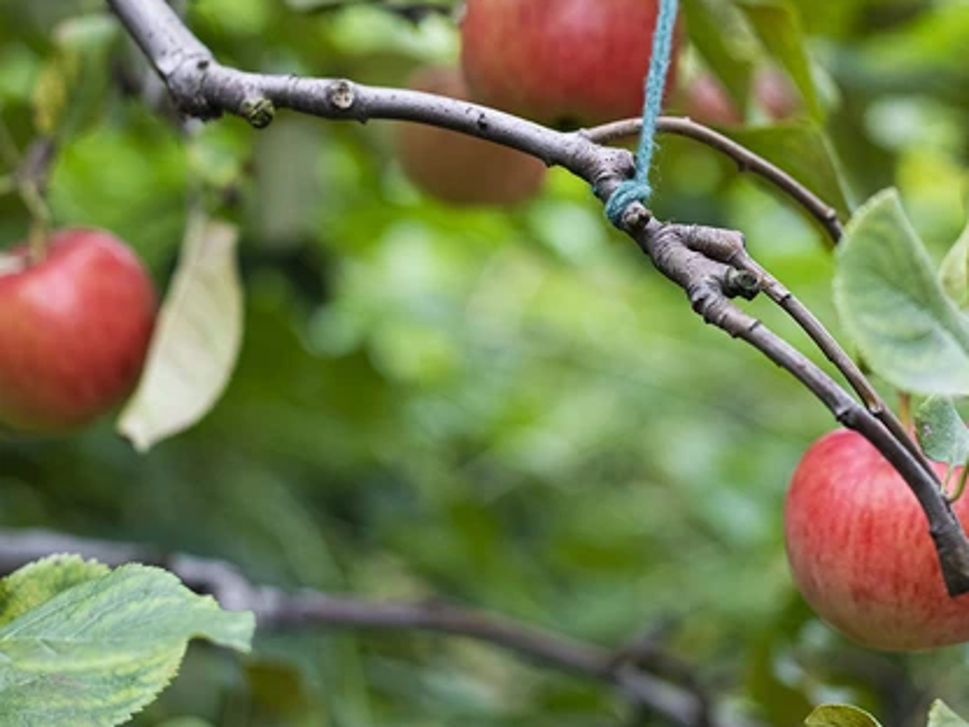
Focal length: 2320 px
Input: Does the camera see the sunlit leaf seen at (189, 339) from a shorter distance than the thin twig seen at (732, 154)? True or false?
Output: False
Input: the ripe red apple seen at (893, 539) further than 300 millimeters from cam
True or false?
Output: True
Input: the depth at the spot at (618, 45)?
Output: I'd say 716 millimeters.
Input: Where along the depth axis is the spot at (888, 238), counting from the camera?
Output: Roughly 513 millimeters.
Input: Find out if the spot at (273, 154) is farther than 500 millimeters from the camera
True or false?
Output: True
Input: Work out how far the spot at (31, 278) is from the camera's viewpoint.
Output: Depth: 764 millimeters.
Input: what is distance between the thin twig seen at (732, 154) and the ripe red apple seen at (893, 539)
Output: I get 110 millimeters.
